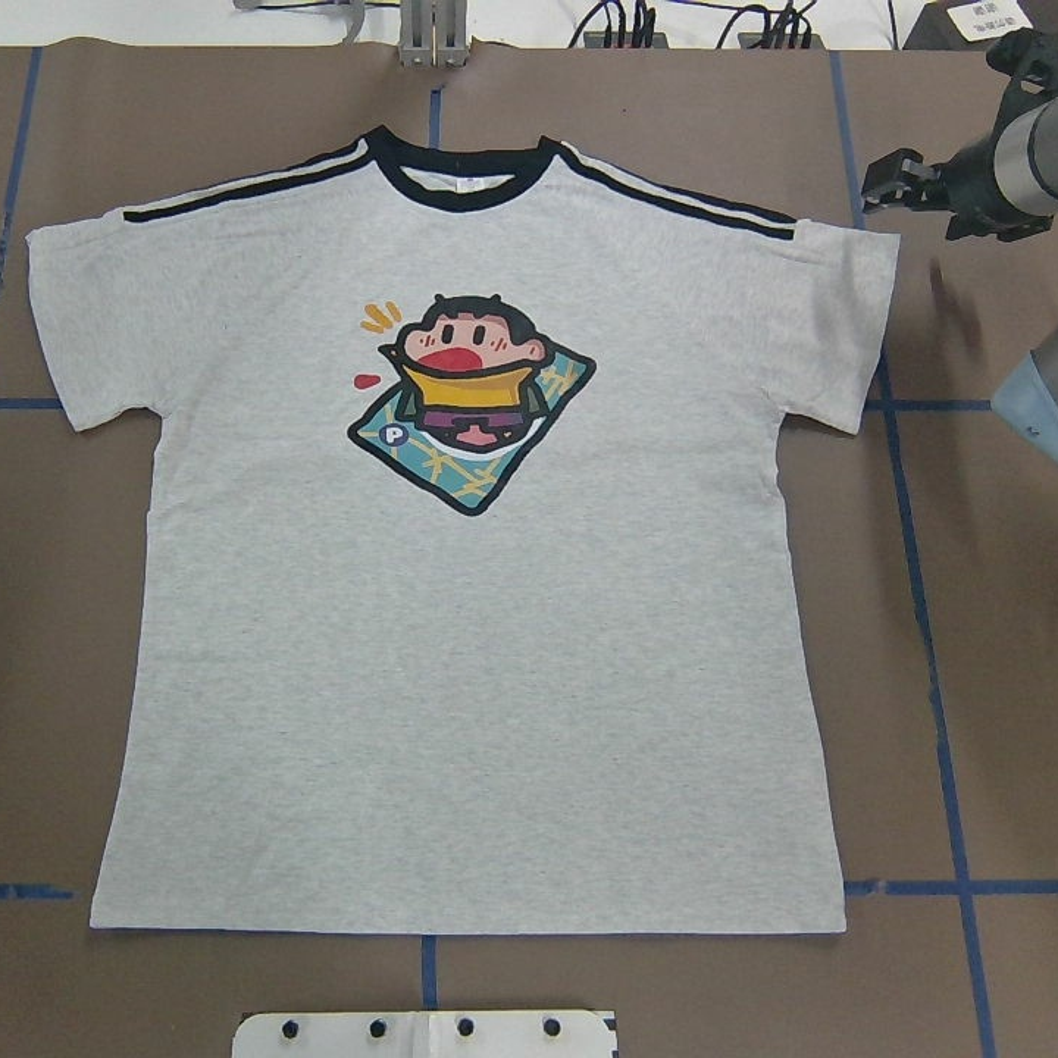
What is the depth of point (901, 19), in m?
1.192
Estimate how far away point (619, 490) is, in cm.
86.5
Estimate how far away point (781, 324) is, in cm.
92.7
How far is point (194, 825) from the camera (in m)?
0.769
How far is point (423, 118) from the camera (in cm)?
101.2
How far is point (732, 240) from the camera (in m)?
0.953
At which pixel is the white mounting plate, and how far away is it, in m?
(341, 1033), 0.708 m
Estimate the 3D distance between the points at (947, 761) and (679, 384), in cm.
37.3
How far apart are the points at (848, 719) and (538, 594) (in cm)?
26.0
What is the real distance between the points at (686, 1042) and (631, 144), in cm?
78.5
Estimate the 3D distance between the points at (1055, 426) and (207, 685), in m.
0.640
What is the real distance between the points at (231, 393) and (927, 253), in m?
0.656
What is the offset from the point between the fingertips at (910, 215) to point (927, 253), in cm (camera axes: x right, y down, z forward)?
3.4, 2.4, 4.0
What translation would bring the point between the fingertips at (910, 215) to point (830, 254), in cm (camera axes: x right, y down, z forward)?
-6.0, 2.7, 3.1
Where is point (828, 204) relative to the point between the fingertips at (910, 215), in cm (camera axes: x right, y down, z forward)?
-5.3, -2.8, 5.9
